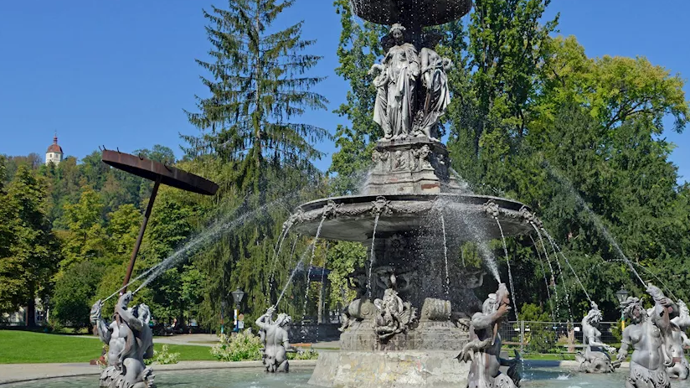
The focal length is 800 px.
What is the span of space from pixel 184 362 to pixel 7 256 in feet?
133

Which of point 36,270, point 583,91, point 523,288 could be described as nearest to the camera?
point 523,288

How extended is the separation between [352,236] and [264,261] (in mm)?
21422

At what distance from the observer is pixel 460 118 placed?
40824mm

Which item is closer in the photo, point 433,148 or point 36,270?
point 433,148

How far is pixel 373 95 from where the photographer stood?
134ft

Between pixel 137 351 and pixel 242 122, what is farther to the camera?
pixel 242 122

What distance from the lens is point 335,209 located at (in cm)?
1228

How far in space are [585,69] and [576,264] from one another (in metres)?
15.4

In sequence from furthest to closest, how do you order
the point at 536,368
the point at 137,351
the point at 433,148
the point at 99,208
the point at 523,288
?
the point at 99,208 > the point at 523,288 > the point at 536,368 > the point at 433,148 > the point at 137,351

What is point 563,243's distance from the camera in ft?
125

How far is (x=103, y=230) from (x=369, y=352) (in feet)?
218

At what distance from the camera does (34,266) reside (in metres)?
56.1

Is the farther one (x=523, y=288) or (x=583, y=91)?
(x=583, y=91)

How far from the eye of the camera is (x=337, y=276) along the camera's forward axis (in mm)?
41490

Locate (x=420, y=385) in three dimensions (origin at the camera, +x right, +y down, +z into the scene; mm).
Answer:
(1109, 2796, 11630)

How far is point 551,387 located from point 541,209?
26.4 metres

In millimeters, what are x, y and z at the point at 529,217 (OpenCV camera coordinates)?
(2997, 378, 12838)

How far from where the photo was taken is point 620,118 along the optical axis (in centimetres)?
4686

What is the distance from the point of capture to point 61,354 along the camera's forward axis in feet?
101

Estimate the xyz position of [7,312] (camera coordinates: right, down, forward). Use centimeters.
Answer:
(-2262, 800, 5623)

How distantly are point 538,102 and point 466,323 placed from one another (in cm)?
3419

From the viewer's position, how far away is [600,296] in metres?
36.0
